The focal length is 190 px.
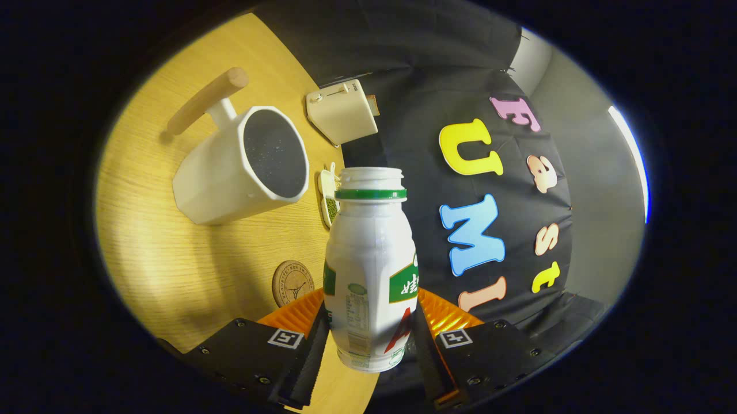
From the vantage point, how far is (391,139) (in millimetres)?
852

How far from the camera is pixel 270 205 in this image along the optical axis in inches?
4.51

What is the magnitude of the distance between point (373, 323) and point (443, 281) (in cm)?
79.7

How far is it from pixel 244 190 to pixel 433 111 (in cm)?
105.5

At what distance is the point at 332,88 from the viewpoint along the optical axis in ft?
1.417

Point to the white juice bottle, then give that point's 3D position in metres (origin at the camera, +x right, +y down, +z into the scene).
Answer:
(369, 269), at (-0.001, 0.031, 0.088)

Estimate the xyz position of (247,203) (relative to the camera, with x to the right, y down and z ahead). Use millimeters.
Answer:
(-79, -8, 100)

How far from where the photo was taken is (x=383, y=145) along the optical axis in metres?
0.854

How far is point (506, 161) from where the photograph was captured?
0.772 metres

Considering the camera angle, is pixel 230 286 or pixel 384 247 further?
pixel 230 286

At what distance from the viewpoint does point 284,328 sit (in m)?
0.076

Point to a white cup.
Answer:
(238,167)

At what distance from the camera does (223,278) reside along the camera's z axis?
12.7cm

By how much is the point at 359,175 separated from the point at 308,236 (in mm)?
279

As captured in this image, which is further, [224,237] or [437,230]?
[437,230]

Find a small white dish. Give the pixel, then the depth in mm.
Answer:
(327, 194), 452 mm

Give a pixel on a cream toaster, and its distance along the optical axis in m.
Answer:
(342,112), 0.457 m

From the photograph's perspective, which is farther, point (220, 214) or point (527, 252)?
point (527, 252)

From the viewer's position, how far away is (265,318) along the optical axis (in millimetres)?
82

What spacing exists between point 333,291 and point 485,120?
1.171 metres

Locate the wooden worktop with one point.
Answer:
[155, 248]

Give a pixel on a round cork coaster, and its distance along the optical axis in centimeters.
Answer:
(292, 282), 23.0 centimeters

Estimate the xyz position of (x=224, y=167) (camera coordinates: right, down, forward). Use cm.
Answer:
(-8.4, -3.0, 7.9)
